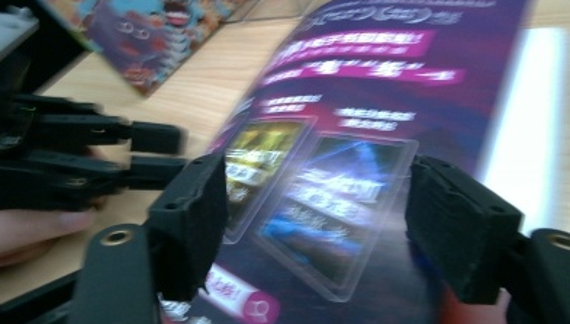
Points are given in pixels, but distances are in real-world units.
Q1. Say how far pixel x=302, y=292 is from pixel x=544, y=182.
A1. about 99 mm

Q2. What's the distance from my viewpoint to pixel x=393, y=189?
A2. about 130 mm

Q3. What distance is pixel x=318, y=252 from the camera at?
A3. about 131 mm

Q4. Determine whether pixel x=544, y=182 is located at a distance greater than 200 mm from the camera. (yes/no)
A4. no

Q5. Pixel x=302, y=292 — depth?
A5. about 124 mm

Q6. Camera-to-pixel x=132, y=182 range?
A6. about 204 mm

